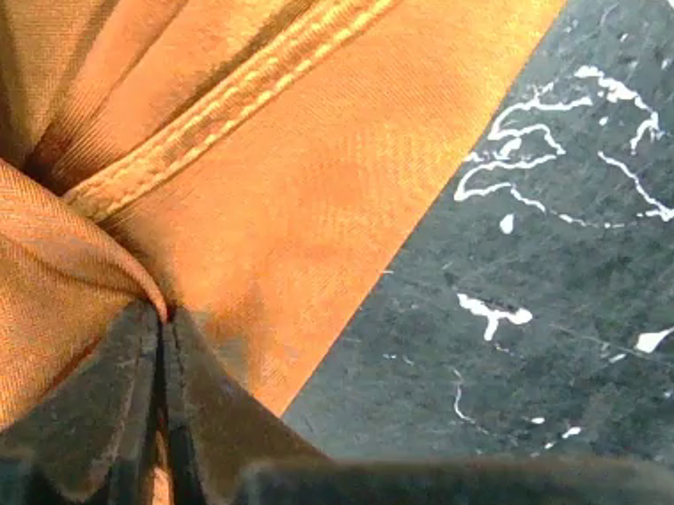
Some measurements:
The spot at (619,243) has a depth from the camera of 16.7 cm.
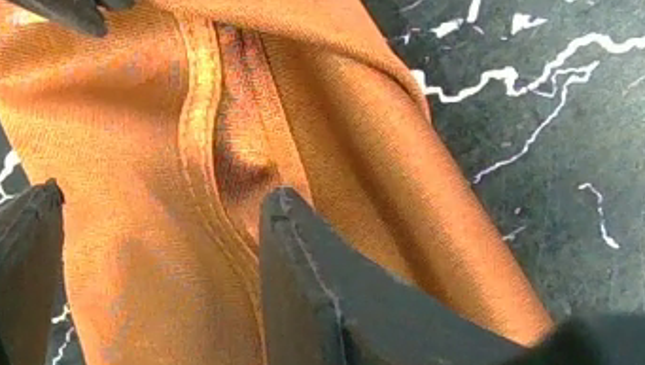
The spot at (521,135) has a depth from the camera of 17.2 cm.
